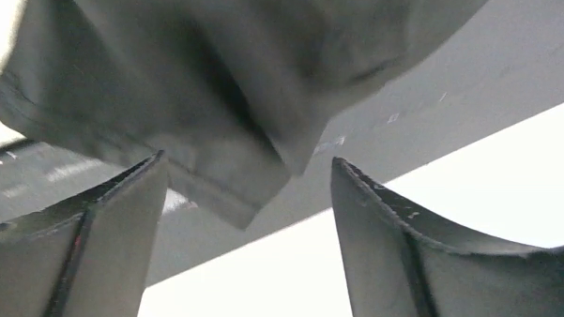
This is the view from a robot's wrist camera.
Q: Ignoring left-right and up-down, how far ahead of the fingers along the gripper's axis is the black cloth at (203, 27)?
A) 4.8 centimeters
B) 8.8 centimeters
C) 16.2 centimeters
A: A
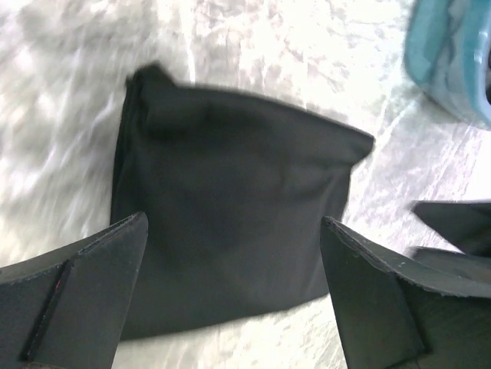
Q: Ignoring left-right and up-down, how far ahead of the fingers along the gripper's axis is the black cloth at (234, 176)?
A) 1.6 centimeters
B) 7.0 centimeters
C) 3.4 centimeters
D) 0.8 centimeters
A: B
